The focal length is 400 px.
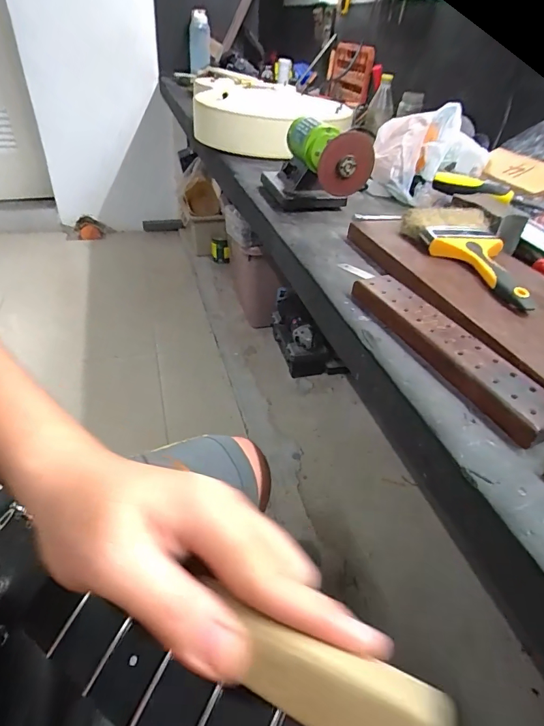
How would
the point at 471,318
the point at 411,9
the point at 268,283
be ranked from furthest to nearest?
the point at 268,283, the point at 411,9, the point at 471,318

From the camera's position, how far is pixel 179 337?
1712 millimetres

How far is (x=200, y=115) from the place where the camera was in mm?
1012

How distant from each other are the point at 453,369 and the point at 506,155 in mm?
603

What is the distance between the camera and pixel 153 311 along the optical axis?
195.0 centimetres

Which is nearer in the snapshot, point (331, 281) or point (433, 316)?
point (433, 316)

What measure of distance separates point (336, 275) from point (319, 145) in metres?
0.259

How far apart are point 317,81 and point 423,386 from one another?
136.9 cm

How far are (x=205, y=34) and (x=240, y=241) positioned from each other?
1295 mm

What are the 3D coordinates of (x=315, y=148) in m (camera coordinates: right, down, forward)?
(0.070, -0.346, 0.648)

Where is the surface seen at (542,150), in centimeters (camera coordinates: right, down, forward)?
(48.3, -37.9, 71.8)

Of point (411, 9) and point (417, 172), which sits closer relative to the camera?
point (417, 172)

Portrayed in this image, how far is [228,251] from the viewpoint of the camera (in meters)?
1.998

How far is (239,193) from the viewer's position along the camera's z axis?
2.611 ft

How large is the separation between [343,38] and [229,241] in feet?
3.009

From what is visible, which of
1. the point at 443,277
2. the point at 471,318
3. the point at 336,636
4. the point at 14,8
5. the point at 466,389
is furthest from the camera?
the point at 14,8

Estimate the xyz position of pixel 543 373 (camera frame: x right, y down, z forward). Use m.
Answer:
(0.241, 0.010, 0.357)

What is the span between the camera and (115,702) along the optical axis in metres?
0.190

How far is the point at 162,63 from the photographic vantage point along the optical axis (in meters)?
2.138

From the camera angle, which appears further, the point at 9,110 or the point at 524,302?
the point at 9,110

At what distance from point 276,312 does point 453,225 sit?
1.036m

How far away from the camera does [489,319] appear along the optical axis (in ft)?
1.357

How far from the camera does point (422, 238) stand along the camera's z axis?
541 millimetres
